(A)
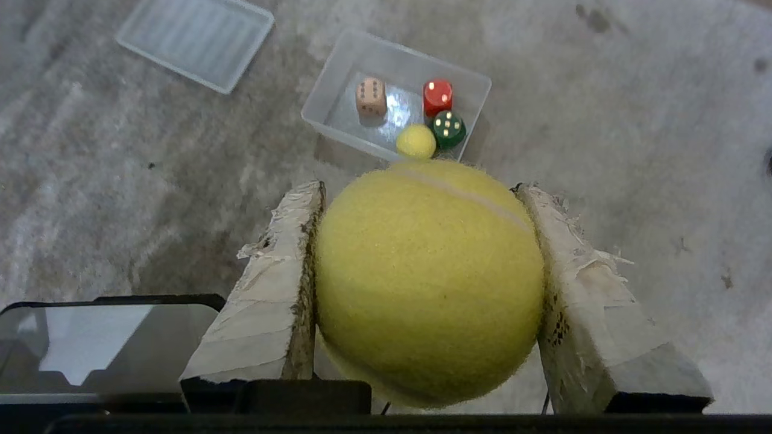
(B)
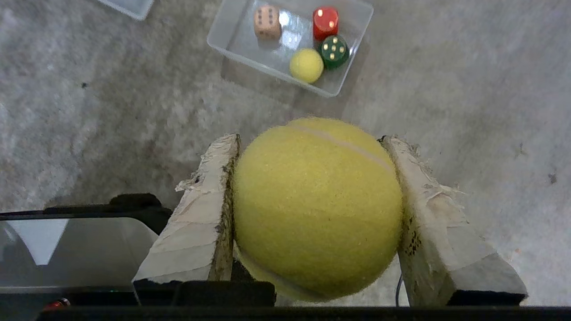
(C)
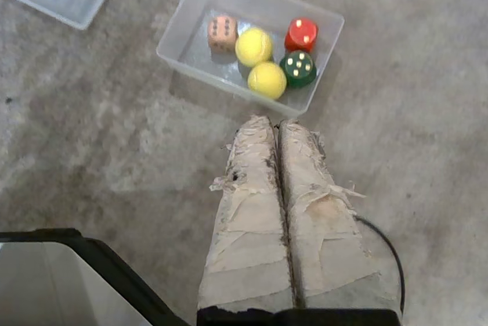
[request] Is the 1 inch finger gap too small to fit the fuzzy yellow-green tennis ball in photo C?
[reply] yes
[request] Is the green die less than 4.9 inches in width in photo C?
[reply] yes
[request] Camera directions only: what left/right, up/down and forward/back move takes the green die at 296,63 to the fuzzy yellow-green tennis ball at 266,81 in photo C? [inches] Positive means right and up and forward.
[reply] [-2.0, -1.2, -0.2]
